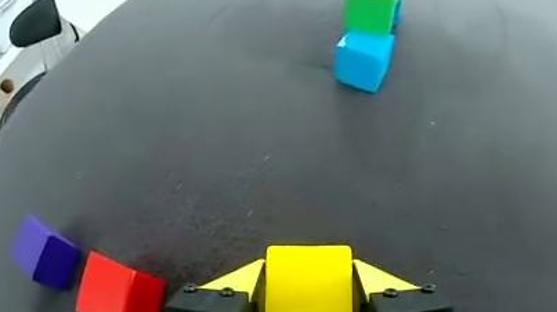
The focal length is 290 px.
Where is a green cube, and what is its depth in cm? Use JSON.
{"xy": [369, 13], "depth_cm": 16.5}
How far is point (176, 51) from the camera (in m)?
0.224
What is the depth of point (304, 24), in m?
0.238
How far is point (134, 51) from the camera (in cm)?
22.9
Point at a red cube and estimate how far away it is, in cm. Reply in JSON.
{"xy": [120, 298], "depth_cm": 9.3}
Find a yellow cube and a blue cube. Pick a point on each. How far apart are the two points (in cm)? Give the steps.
Yellow cube: at (308, 296), depth ≈ 9.4 cm
Blue cube: at (364, 57), depth ≈ 17.0 cm
Difference across the image ≈ 11.5 cm
Depth difference = 17.0 - 9.4 = 7.6 cm
Straight-line distance = √(difference across the image² + depth difference²) = √(11.5² + 7.6²) = 13.8 cm
